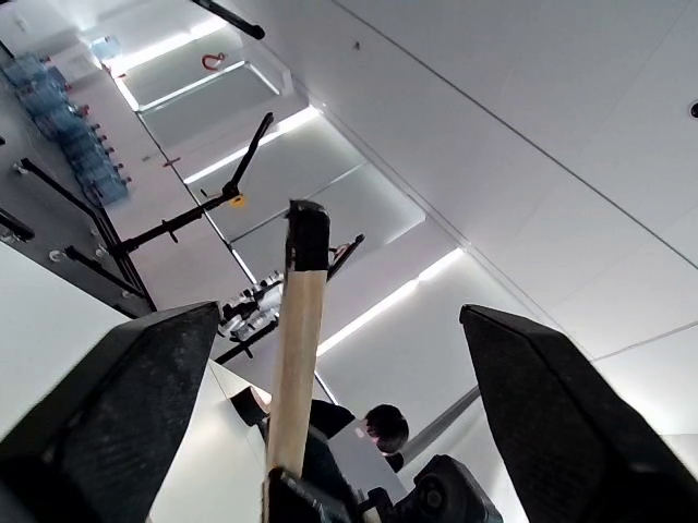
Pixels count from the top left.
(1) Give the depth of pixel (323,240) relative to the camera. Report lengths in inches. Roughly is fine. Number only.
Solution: 5
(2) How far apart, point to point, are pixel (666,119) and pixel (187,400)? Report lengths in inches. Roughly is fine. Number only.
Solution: 72
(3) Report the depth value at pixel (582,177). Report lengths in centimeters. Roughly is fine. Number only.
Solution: 162
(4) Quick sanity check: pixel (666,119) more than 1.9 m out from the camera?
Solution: no
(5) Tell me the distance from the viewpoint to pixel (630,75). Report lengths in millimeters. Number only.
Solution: 1263
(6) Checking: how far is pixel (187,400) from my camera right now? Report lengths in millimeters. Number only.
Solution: 83
